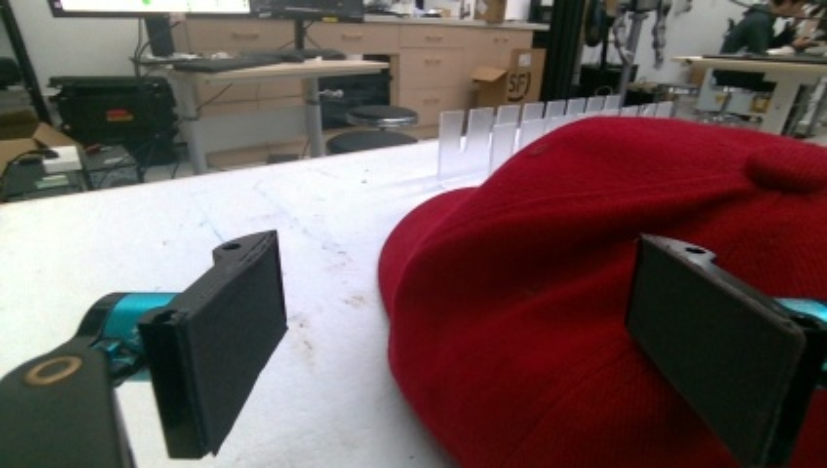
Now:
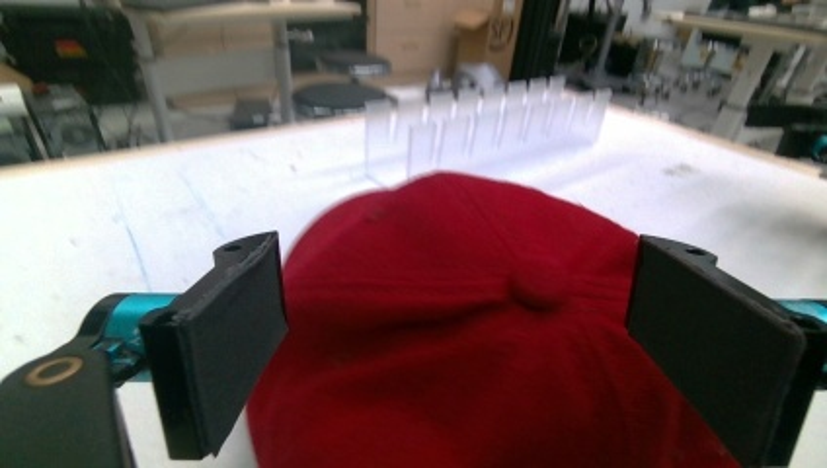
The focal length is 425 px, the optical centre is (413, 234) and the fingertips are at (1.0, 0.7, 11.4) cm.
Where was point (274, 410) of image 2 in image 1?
[452, 353]
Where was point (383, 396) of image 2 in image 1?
[608, 311]
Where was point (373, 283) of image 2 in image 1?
[572, 197]
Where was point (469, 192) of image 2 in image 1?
[642, 122]
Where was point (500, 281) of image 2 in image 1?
[734, 174]
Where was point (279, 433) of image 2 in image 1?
[469, 376]
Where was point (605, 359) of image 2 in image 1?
out of view
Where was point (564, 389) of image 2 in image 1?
out of view
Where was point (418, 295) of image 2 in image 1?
[633, 199]
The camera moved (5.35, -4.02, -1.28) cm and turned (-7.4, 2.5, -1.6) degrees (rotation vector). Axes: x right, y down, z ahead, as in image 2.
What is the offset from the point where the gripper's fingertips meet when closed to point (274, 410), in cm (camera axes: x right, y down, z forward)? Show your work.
In image 1: (452, 353)
Lens distortion: small
Without the rotation = (452, 353) rotated by (7.4, -2.5, 1.6) degrees = (430, 296)
Shift in x = 430 − 274 = 156 px
Pixels from centre = 430 − 413 = 17 px
Depth = (focal length × move right − pixels from centre × move ahead) ÷ shift = (425 × 5.35 − 17 × (-1.28)) ÷ 156 = (2273.75 − (-21.76)) ÷ 156 = 2295.51 ÷ 156 = 14.7 cm
Right of the camera = (x − centre x) × depth ÷ focal length = (274 − 413) × 14.7 ÷ 425 = -4.8 cm
Down from the camera = (y − centre y) × depth ÷ focal length = (410 − 234) × 14.7 ÷ 425 = 6.1 cm
Offset = (right, down, depth) − fingertips = (-4.8, 6.1, 14.7) − (1.0, 0.7, 11.4) = (-5.8, 5.4, 3.3) cm
If I closed now, would that point be between the fingertips? no
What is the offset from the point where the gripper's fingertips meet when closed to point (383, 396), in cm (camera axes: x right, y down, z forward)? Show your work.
In image 1: (608, 311)
Lens distortion: small
Without the rotation = (608, 311) rotated by (7.4, -2.5, 1.6) degrees = (582, 259)
Shift in x = 582 − 383 = 199 px
Pixels from centre = 582 − 413 = 169 px
Depth = (focal length × move right − pixels from centre × move ahead) ÷ shift = (425 × 5.35 − 169 × (-1.28)) ÷ 199 = (2273.75 − (-216.32)) ÷ 199 = 2490.07 ÷ 199 = 12.5 cm
Right of the camera = (x − centre x) × depth ÷ focal length = (383 − 413) × 12.5 ÷ 425 = -0.9 cm
Down from the camera = (y − centre y) × depth ÷ focal length = (396 − 234) × 12.5 ÷ 425 = 4.8 cm
Offset = (right, down, depth) − fingertips = (-0.9, 4.8, 12.5) − (1.0, 0.7, 11.4) = (-1.9, 4.1, 1.1) cm
If I closed now, would that point be between the fingertips? no
